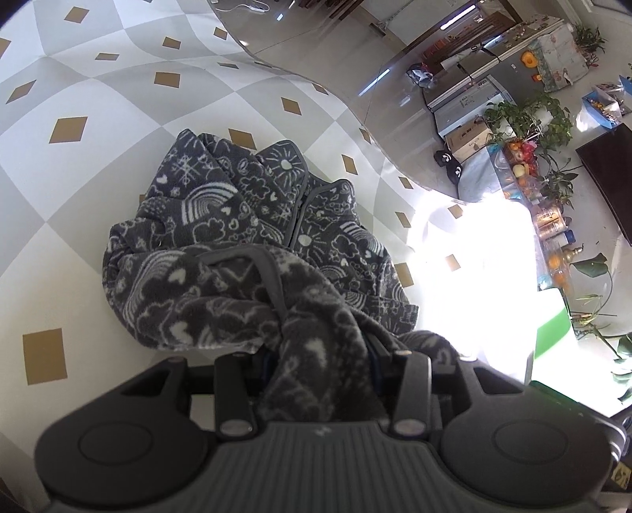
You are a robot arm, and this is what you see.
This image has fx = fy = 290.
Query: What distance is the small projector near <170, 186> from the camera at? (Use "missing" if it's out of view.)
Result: missing
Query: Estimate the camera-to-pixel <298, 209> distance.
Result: Roughly 369 millimetres
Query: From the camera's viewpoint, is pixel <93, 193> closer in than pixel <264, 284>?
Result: No
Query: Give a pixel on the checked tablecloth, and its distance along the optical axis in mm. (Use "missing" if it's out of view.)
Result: <99, 99>, 245 millimetres
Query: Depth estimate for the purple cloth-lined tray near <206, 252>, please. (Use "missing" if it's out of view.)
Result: missing
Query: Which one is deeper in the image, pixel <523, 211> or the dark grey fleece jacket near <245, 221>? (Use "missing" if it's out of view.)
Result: Pixel <523, 211>
